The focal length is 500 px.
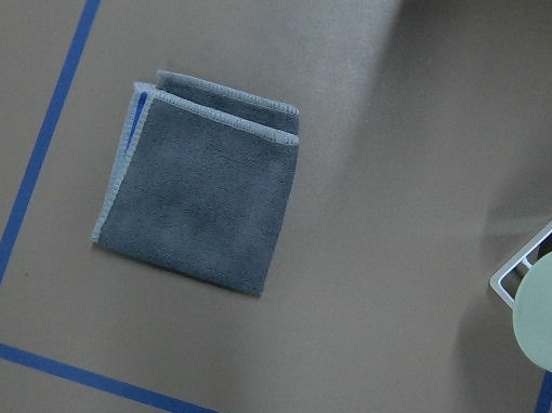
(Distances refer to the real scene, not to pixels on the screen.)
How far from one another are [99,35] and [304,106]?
0.523 ft

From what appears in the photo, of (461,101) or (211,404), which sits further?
(461,101)

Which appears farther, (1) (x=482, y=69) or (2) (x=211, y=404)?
(1) (x=482, y=69)

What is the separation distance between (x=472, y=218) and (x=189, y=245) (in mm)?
202

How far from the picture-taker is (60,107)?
0.364m

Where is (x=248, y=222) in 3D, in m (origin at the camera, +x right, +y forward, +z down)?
(-0.019, 0.346, 0.011)

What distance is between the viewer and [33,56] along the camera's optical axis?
367mm

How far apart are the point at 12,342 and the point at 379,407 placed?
10.35 inches

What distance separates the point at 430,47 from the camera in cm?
37.2

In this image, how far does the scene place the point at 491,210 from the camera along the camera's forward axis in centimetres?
36.2

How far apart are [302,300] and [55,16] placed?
10.80 inches

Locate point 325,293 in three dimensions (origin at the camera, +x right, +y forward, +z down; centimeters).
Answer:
(3.5, 35.4, 6.2)

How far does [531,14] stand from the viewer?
37.6cm

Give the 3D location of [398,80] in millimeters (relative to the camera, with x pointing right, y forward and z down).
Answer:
(89, 370, -92)

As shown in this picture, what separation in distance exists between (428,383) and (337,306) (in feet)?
0.274

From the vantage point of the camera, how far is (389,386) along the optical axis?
0.349 m

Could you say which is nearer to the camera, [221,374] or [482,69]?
[221,374]

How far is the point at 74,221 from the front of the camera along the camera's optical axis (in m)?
0.356

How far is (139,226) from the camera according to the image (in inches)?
13.57

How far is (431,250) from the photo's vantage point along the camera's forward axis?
0.359 m

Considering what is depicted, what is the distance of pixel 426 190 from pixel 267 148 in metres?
0.119
